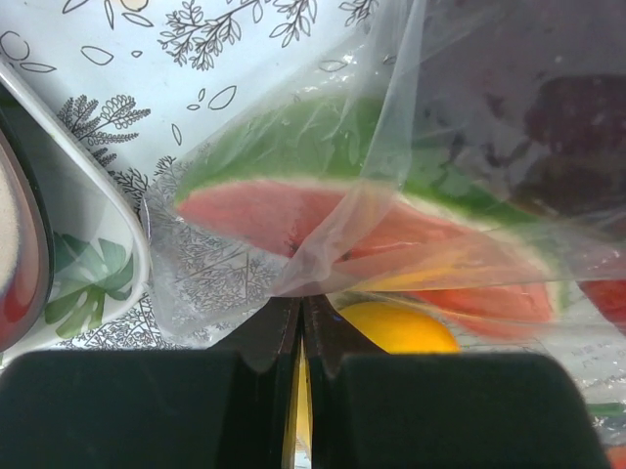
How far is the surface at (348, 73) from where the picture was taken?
Approximately 0.119 m.
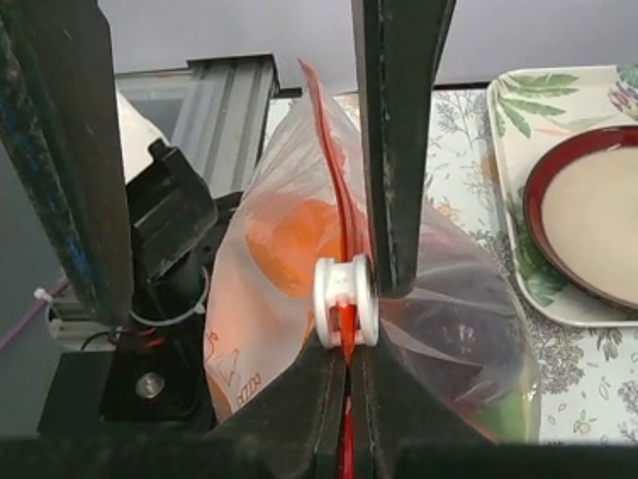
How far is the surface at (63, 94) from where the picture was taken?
Approximately 0.103 m.
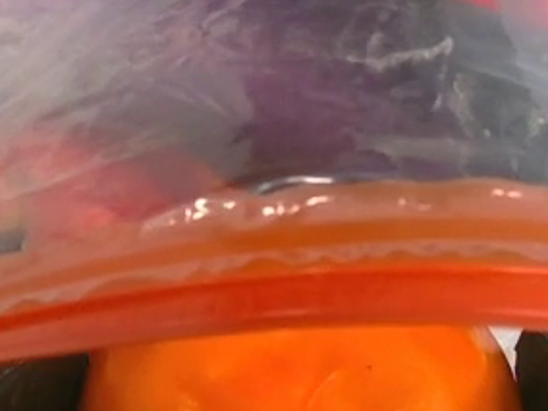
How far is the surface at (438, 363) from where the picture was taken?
Approximately 0.120 m.
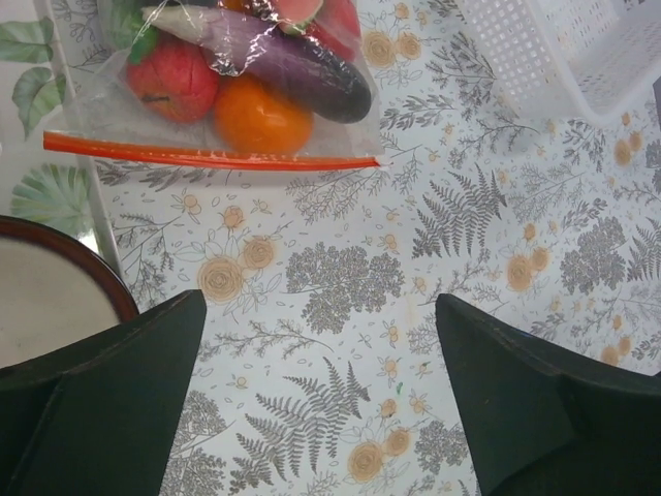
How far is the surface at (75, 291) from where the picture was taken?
Approximately 0.293 m.
